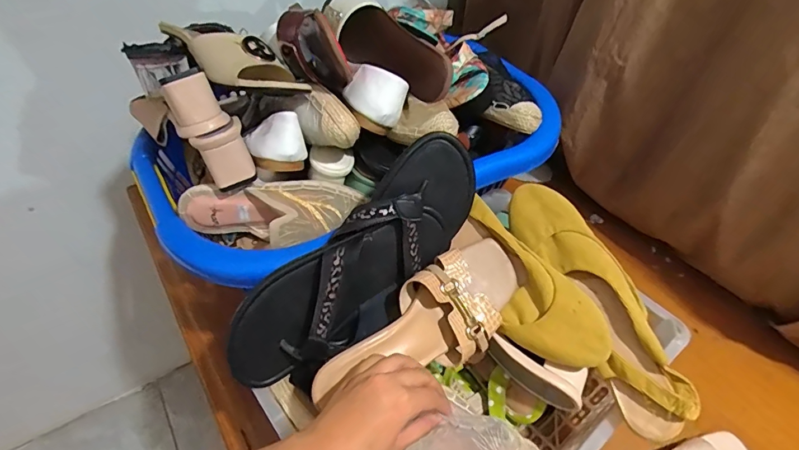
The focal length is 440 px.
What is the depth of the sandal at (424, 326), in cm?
45.3
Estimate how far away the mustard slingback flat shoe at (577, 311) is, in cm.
47.4
